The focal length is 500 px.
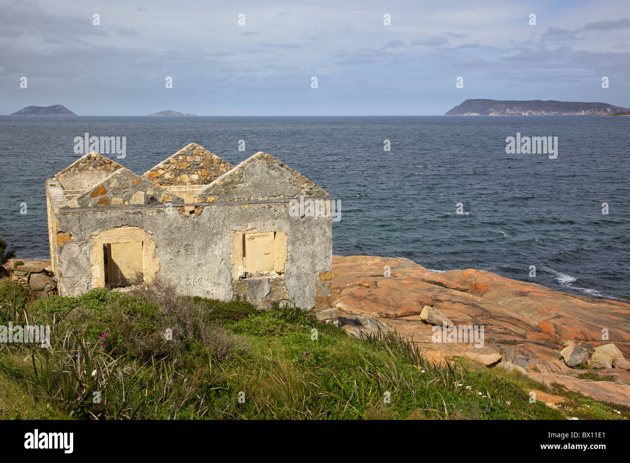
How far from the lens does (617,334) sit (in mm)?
17391

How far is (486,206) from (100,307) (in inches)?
1739

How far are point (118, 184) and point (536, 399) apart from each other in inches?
423

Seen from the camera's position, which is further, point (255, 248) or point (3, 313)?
point (255, 248)

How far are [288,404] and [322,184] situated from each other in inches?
1913

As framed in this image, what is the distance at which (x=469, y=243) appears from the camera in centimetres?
3728

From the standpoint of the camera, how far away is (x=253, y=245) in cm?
1388

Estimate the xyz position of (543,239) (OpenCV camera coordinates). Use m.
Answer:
(17.42, 0.65, 37.88)

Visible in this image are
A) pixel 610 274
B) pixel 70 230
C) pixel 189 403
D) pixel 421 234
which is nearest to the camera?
pixel 189 403

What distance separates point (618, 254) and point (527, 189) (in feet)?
77.9

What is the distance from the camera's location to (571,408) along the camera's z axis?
10.4 meters

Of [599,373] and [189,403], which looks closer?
[189,403]

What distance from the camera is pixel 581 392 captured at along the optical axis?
11.8 m

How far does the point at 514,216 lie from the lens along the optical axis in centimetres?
4466

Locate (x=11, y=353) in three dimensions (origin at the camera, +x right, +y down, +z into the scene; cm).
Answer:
(-490, 197, 803)

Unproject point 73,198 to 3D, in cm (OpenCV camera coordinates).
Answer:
(-580, -79, 1197)

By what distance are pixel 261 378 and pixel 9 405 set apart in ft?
12.5

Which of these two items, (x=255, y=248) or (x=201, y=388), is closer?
(x=201, y=388)

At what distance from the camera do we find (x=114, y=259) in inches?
539

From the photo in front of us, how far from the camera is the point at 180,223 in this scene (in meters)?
13.0

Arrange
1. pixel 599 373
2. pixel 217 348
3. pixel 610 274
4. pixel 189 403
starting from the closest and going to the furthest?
pixel 189 403 → pixel 217 348 → pixel 599 373 → pixel 610 274

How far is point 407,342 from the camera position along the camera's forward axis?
12.6 m

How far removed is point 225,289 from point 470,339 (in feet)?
26.0
